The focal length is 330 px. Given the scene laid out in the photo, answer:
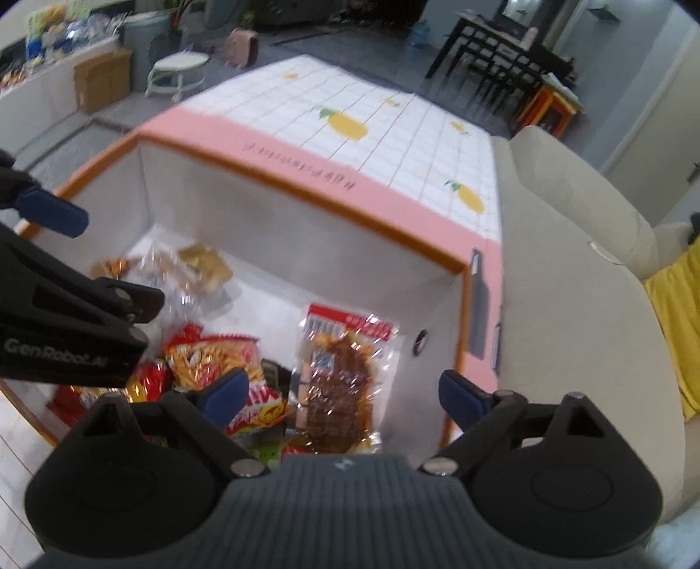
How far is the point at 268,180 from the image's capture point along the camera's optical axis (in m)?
0.22

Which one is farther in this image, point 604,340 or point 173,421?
point 604,340

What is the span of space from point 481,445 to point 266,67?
84.4 centimetres

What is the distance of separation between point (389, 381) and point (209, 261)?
7.34 inches

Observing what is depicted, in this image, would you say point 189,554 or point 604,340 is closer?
point 189,554

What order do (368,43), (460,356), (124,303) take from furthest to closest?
(368,43), (460,356), (124,303)

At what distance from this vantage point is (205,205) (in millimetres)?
254

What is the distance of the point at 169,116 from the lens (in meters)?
0.42

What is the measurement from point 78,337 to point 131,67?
1.74 metres

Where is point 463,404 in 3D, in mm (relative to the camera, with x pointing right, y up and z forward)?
(41, -37, 105)

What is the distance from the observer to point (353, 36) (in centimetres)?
281.9

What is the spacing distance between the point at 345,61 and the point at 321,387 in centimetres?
271.7

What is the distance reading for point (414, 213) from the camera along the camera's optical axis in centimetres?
42.9

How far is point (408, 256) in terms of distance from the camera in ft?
0.76

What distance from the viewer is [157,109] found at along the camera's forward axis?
42.85 inches

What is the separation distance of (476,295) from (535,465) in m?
0.34

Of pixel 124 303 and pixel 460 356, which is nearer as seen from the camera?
pixel 124 303

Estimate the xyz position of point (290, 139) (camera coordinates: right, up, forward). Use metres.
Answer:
(-0.085, 0.241, 0.455)

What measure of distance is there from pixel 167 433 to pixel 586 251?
75.2 centimetres

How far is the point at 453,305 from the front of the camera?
0.722ft

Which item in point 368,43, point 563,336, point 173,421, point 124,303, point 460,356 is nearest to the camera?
point 173,421

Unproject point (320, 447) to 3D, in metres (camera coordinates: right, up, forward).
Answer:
(-0.016, -0.092, 0.188)

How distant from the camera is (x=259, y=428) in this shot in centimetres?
18.7
